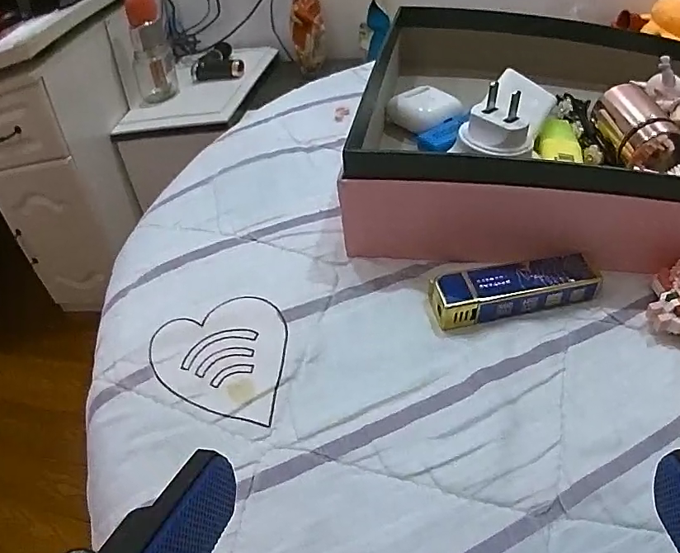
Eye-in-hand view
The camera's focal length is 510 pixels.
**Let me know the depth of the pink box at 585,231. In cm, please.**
21.6 cm

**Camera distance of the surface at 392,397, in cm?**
19.2 cm

